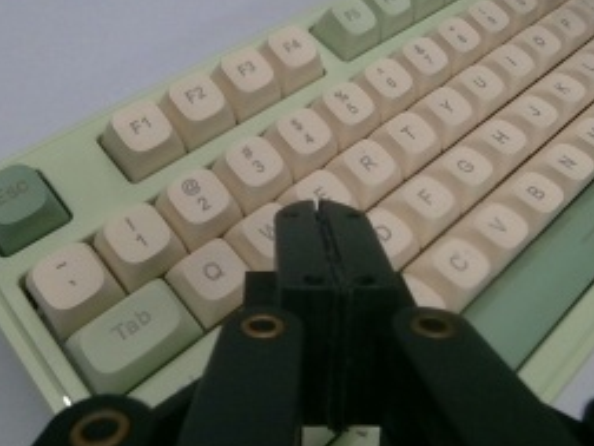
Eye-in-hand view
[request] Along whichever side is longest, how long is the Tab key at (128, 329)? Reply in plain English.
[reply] I make the Tab key at (128, 329) about 28 millimetres.
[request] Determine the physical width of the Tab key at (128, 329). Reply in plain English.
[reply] About 17 millimetres across.
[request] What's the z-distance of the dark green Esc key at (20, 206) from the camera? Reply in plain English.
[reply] Maybe 131 millimetres.
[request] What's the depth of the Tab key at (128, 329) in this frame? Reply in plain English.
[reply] Maybe 122 millimetres.
